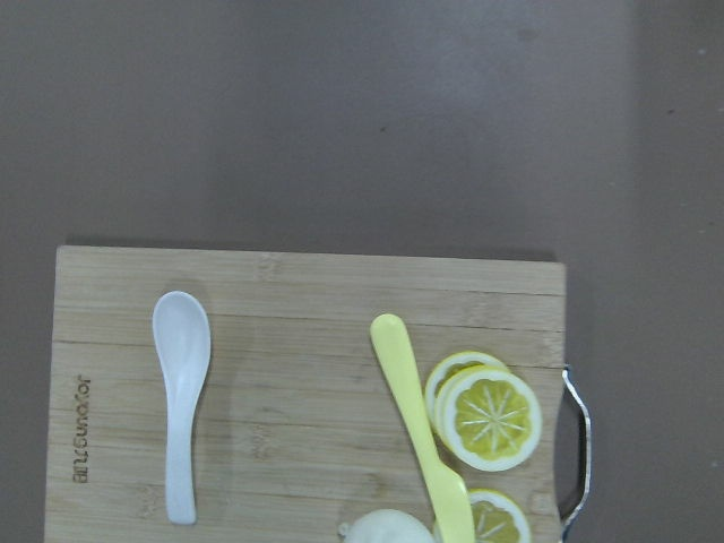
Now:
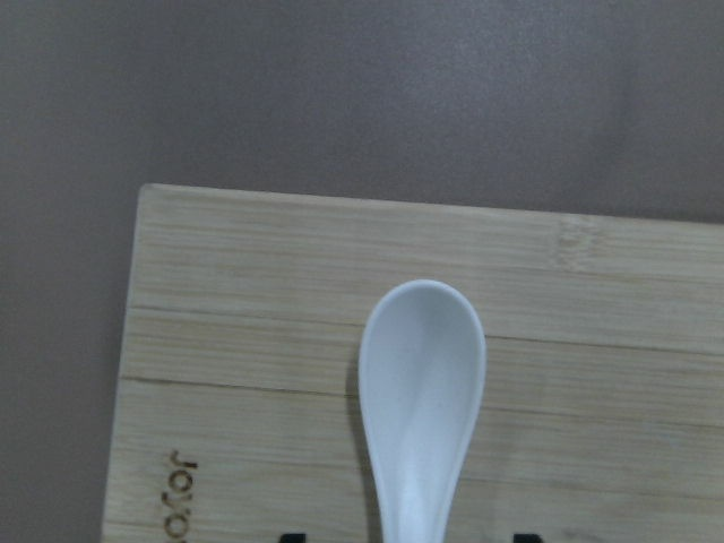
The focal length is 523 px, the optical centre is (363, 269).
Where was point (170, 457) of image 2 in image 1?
[77, 378]
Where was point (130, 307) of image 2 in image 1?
[55, 306]
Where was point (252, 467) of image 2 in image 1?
[116, 382]
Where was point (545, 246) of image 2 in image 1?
[252, 269]
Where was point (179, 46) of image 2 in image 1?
[73, 170]
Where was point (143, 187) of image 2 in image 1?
[58, 247]
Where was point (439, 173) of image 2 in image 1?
[207, 231]
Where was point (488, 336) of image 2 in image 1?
[225, 315]
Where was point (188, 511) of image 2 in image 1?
[87, 403]
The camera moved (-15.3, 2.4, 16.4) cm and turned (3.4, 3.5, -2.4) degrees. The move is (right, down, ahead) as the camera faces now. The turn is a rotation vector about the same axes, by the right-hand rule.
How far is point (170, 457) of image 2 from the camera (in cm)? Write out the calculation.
In image 1: (77, 378)
Lens distortion: small
Corrected for the turn = (77, 378) rotated by (-3.4, -3.5, 2.4) degrees = (24, 402)
Disparity in x = 24 − 170 = -146 px
Pixels from centre = 24 − 363 = -339 px
Depth = (focal length × move right − pixels from centre × move ahead) ÷ disparity = (523 × (-15.3) − (-339) × 16.4) ÷ (-146) = (-8001.9 − (-5559.6)) ÷ (-146) = -2442.3 ÷ (-146) = 16.7 cm
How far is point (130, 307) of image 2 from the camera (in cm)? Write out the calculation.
In image 1: (55, 306)
Lens distortion: small
Corrected for the turn = (55, 306) rotated by (-3.4, -3.5, 2.4) degrees = (6, 325)
Disparity in x = 6 − 130 = -124 px
Pixels from centre = 6 − 363 = -357 px
Depth = (focal length × move right − pixels from centre × move ahead) ÷ disparity = (523 × (-15.3) − (-357) × 16.4) ÷ (-124) = (-8001.9 − (-5854.8)) ÷ (-124) = -2147.1 ÷ (-124) = 17.3 cm
